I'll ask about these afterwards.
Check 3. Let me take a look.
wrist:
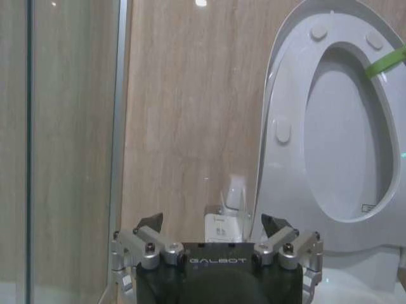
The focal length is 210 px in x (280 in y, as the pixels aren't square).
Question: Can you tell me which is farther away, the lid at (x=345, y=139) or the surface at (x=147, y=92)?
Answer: the surface at (x=147, y=92)

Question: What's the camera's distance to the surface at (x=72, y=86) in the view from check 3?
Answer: 19.3 in

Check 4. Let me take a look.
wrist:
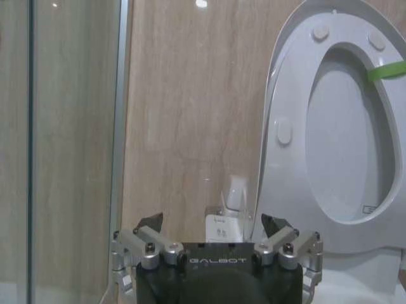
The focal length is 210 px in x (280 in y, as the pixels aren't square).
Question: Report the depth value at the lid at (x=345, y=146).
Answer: 19.6 in

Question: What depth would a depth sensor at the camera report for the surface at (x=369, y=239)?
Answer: 17.5 in

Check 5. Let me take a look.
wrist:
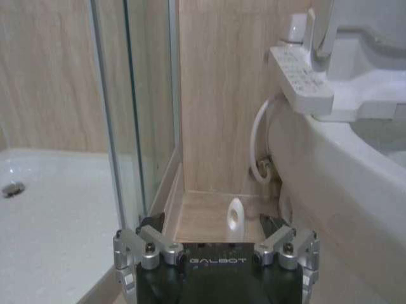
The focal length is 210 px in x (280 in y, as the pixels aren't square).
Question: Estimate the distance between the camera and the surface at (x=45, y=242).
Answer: 22.1 in

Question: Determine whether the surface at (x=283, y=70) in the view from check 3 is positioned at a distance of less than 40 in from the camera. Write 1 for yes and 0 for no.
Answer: 1

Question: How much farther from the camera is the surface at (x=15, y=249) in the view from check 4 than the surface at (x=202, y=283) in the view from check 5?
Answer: 10.3 in

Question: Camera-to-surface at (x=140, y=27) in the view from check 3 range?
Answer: 28.8 in

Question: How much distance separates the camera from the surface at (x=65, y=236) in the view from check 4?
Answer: 21.5 in

